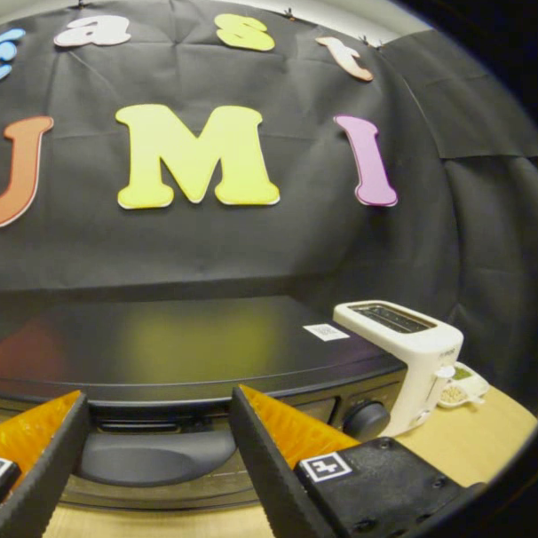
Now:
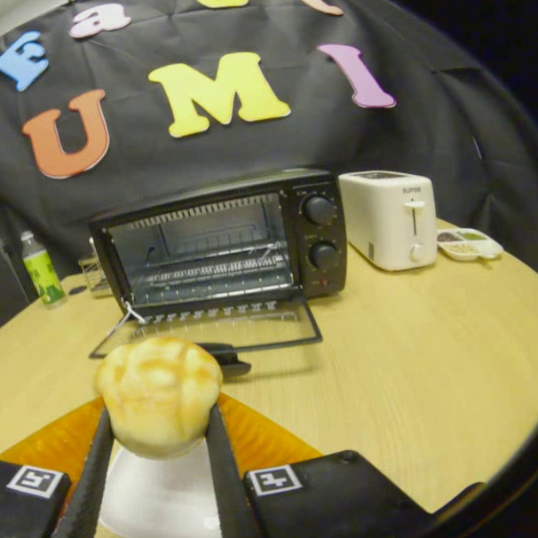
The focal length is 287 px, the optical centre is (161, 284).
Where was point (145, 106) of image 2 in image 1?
[96, 155]
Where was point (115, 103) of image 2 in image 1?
[61, 141]
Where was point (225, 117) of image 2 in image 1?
[196, 192]
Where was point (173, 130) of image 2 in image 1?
[124, 196]
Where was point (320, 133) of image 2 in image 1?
[306, 234]
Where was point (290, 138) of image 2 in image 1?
[270, 236]
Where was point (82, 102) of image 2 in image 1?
[21, 130]
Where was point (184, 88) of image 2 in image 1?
[156, 140]
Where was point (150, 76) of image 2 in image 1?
[118, 114]
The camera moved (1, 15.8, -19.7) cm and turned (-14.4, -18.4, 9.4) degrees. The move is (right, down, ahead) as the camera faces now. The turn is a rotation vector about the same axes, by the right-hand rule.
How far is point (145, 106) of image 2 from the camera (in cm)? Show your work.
Match in image 1: (96, 155)
Lens distortion: too large to triangulate
Estimated depth ≈ 66.6 cm
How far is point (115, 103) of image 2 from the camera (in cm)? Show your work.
Match in image 1: (61, 141)
Lens distortion: too large to triangulate
Estimated depth ≈ 67.6 cm
